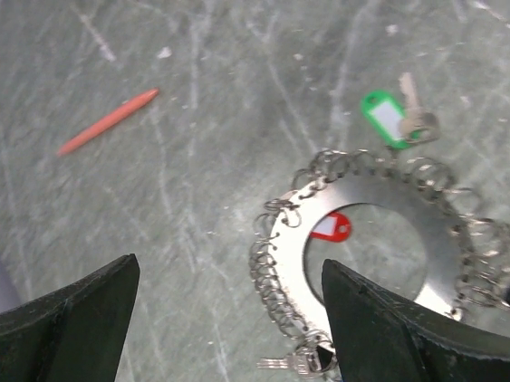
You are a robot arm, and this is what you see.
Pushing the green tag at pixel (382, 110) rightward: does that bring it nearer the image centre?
no
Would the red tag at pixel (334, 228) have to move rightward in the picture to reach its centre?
no
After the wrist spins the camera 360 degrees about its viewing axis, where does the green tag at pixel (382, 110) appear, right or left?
right
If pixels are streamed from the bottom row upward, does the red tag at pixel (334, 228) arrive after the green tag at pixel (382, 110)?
no
